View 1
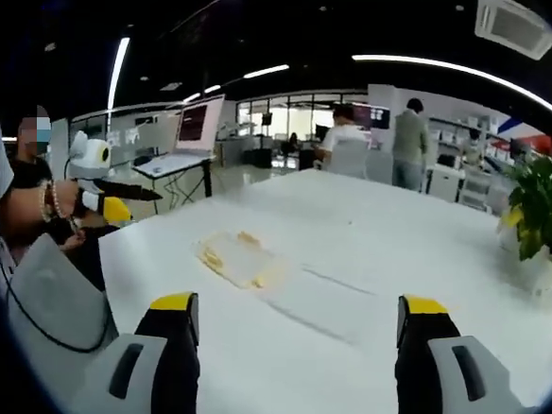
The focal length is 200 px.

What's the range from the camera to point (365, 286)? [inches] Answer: About 12.1 in.
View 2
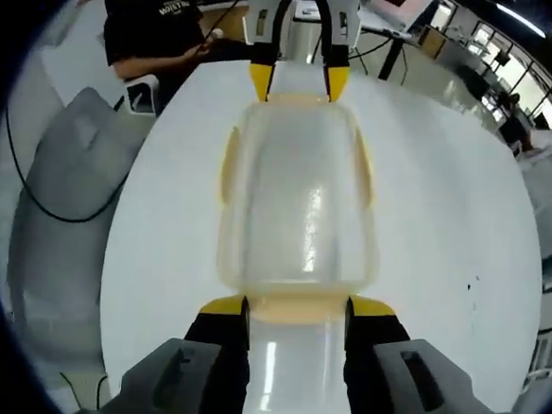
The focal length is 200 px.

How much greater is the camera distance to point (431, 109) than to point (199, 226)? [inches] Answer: About 4.7 in.
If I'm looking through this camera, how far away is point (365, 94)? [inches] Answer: About 13.7 in.
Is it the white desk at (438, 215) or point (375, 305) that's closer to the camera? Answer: Point (375, 305).
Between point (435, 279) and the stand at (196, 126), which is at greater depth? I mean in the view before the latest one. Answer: The stand at (196, 126).
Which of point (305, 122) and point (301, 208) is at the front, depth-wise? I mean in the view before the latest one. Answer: Point (301, 208).
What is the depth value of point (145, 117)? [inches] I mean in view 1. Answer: About 167.3 in.
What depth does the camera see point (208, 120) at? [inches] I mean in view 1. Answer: About 28.6 in.
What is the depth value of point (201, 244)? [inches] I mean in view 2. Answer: About 9.1 in.
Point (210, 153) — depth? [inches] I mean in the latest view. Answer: About 11.1 in.
